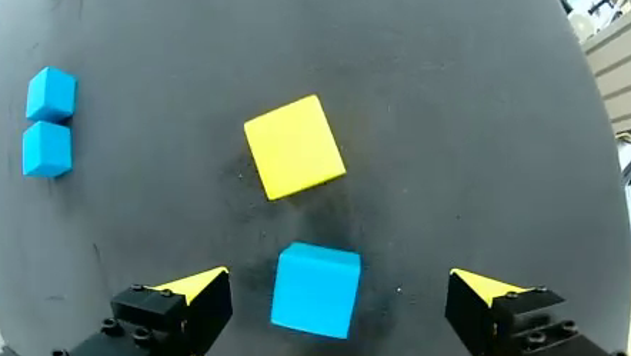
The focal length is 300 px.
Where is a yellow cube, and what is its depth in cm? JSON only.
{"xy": [294, 145], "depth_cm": 10.6}
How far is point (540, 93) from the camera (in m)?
0.13
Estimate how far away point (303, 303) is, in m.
0.10
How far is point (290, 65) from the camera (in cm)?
14.0
